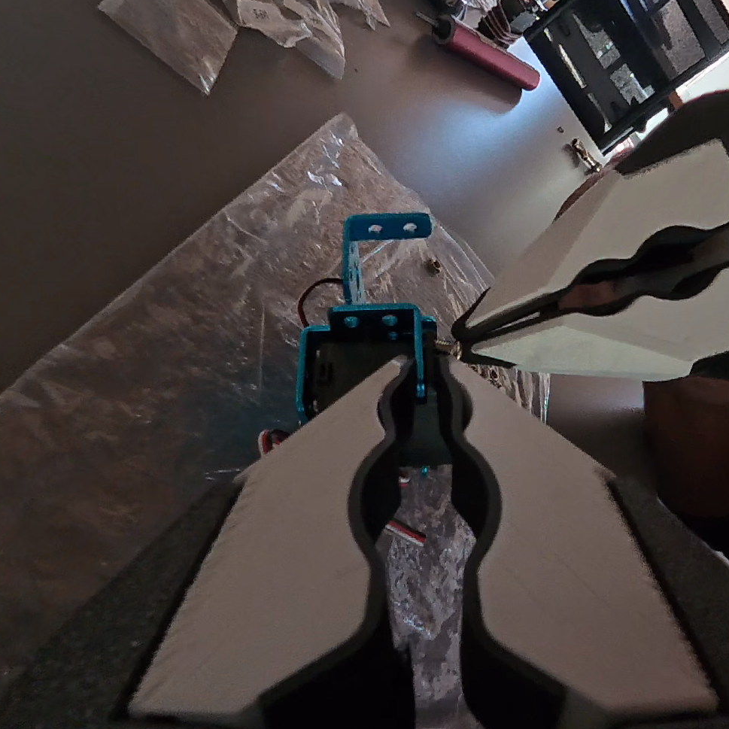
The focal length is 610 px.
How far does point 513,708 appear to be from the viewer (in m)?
0.067

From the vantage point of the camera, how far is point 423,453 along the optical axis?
0.156 metres

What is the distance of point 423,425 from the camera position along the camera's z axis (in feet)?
0.500

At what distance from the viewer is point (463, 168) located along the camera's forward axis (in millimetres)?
384

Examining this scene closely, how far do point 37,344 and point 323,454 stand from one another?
8.8cm

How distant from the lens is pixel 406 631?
0.590 feet

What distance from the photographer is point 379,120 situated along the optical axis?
13.13 inches

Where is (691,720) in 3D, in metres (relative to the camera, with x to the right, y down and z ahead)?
(0.034, 0.037, 0.056)

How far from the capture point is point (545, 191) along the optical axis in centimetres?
48.9

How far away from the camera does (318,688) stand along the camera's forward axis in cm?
6.4

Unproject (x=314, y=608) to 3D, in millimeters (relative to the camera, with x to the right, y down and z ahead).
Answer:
(-5, 30, 73)

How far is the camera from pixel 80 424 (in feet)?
0.488

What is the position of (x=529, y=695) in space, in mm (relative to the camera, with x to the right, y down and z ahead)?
(19, 38, 64)
